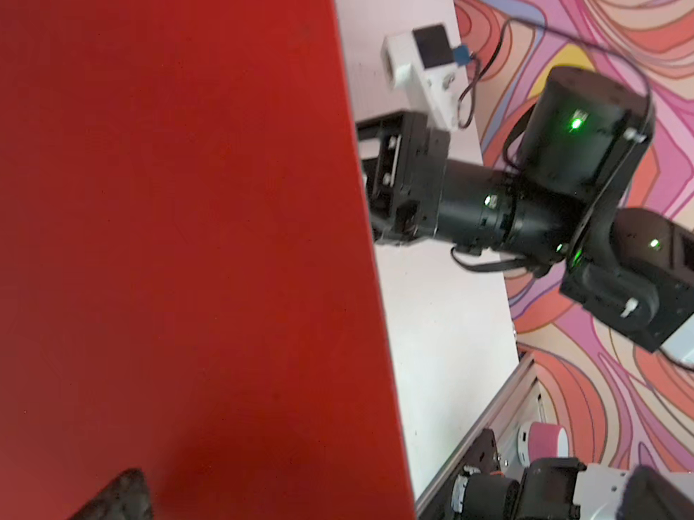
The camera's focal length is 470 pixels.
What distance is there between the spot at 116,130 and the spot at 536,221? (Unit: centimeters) In the real scene, the spot at 116,130 and the spot at 536,221 are separated by 28.1 centimeters, point to point.
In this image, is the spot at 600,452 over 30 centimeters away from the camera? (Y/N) Y
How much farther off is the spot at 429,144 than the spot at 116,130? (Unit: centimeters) The range offset of the spot at 429,144 beyond the spot at 116,130 is 18.3 centimeters.
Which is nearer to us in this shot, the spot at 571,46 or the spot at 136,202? When the spot at 571,46 and the spot at 136,202 are compared by distance to the camera, the closer is the spot at 136,202.
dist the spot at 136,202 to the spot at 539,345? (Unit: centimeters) A string stretched from the spot at 136,202 to the spot at 539,345 would measure 77.7 centimeters.
